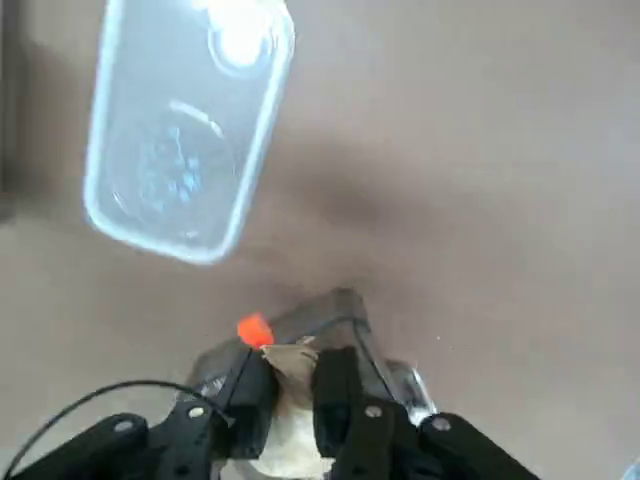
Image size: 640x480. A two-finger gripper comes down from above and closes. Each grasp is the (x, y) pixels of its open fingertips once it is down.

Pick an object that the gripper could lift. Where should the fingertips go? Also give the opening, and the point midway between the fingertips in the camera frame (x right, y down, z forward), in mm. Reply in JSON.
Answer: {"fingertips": [[47, 405], [71, 422]], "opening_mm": 26, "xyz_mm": [-239, 154, 348]}

